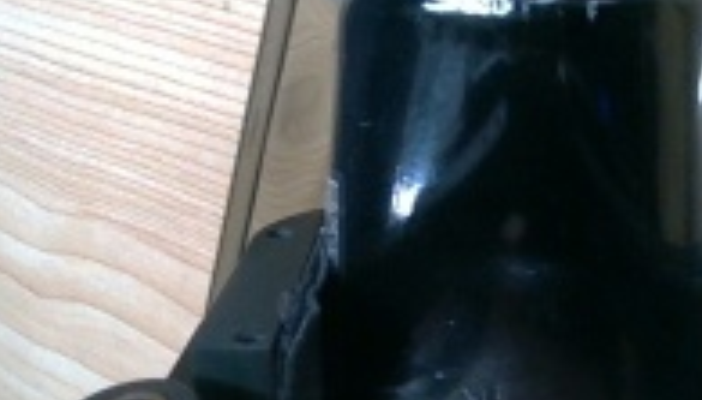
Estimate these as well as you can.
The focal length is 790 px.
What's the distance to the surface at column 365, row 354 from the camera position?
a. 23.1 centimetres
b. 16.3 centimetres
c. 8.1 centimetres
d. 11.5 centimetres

c

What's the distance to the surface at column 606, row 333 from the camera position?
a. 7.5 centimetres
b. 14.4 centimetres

a

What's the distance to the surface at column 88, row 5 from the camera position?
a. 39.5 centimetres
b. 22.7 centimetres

b

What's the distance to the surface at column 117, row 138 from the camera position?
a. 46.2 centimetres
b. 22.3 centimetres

b

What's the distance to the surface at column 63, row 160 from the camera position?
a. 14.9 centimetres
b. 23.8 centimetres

b

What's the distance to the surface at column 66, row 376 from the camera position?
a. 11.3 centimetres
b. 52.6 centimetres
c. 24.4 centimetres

c

